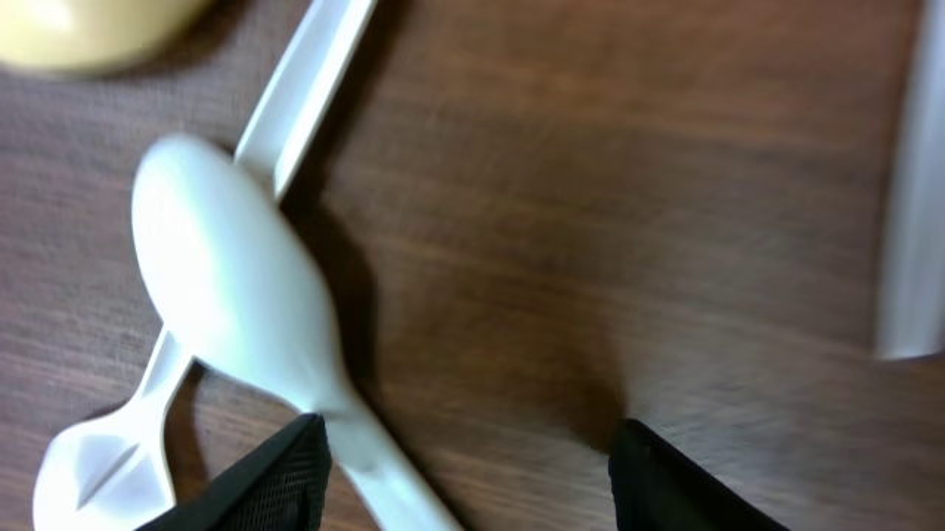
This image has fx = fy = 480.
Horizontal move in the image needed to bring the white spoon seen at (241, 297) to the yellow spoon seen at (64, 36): left.
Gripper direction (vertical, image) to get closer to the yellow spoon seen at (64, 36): up.
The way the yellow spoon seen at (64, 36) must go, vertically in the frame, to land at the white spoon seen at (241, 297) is down.
